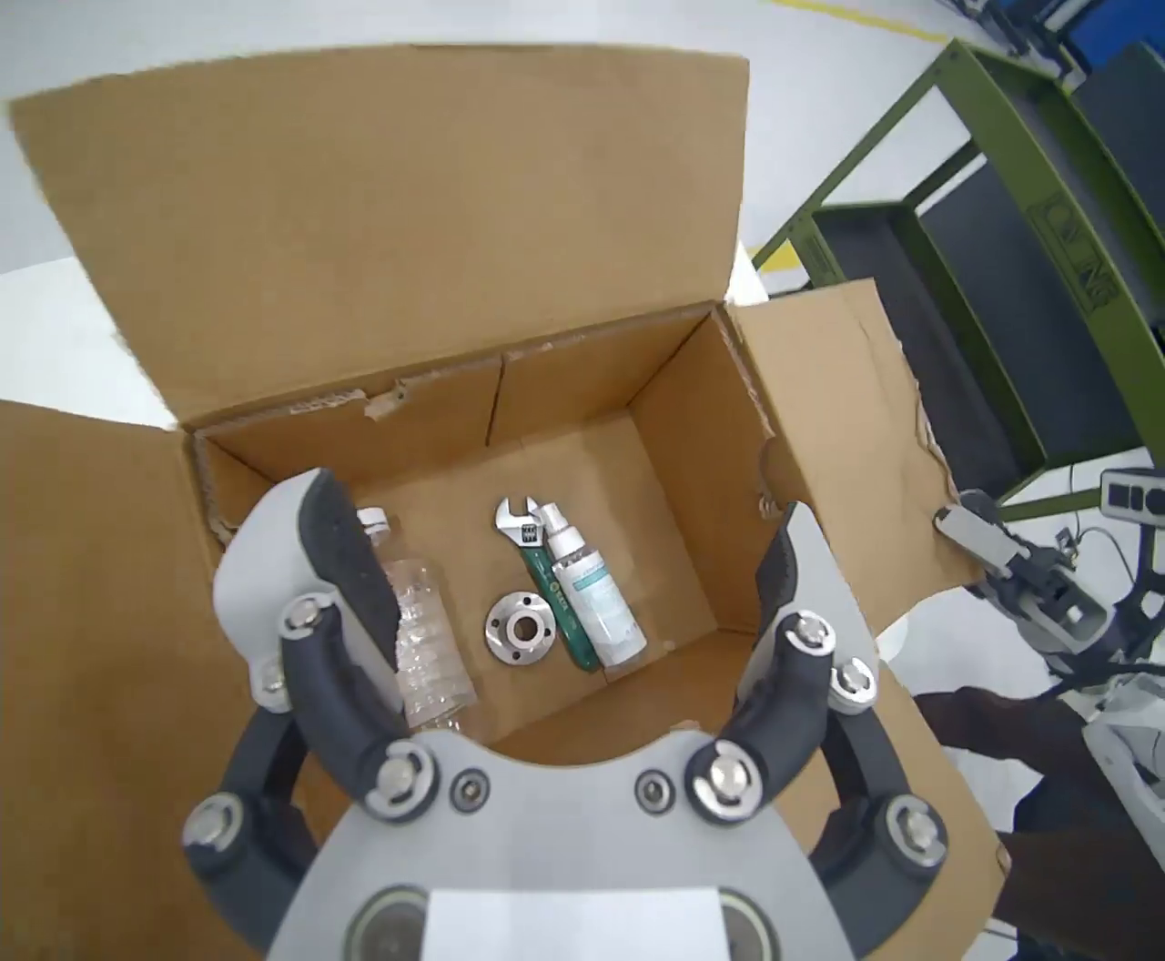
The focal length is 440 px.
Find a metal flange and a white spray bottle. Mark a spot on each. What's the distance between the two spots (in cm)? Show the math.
Metal flange: pixel (521, 627), depth: about 33.8 cm
White spray bottle: pixel (594, 602), depth: about 32.9 cm
Gap across the image: about 6.0 cm
Depth gap = 33.8 - 32.9 = 0.9 cm
Straight-line distance = sqrt(gap across the image^2 + depth gap^2) = sqrt(6.0^2 + 0.9^2) = 6.1 cm
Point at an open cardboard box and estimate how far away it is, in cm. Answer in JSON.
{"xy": [392, 227], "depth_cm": 17.8}
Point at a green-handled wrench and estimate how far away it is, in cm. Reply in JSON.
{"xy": [555, 602], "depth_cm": 35.0}
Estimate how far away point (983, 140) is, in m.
0.534
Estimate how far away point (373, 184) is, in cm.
16.8
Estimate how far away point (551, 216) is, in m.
0.204
